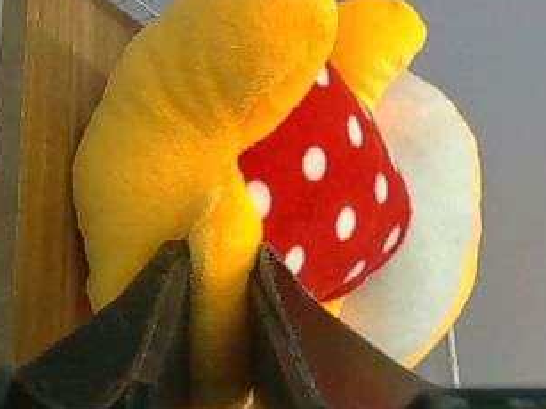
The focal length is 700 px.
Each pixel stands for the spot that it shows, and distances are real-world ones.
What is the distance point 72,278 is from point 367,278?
3.15 inches

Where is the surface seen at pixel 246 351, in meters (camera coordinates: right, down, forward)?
(-0.005, 0.025, 0.125)

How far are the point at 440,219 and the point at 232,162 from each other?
0.308 ft

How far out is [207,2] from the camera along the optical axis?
0.13 m

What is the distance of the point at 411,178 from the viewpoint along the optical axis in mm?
206

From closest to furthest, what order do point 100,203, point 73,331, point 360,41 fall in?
point 73,331, point 100,203, point 360,41

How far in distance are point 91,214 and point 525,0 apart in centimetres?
33.0

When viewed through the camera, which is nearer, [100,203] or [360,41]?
[100,203]

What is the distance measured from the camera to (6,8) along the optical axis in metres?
0.17

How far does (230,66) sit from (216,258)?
0.04 m

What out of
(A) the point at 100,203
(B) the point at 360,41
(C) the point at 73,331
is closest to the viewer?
(C) the point at 73,331

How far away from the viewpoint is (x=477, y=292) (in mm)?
378

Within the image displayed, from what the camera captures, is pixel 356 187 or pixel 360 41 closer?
pixel 356 187

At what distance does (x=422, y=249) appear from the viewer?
20.5cm

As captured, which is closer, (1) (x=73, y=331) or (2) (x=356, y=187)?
(1) (x=73, y=331)

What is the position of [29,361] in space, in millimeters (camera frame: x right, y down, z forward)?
(-24, 16, 70)

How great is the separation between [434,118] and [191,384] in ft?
0.40

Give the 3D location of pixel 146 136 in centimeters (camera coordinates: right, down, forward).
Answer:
(-2.5, -1.4, 13.5)

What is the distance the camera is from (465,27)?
409 mm

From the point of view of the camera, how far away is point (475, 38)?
1.327 ft

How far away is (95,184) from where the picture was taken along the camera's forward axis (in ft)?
0.47

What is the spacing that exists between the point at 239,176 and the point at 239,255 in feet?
0.06

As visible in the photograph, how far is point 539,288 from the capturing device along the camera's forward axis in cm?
36.6
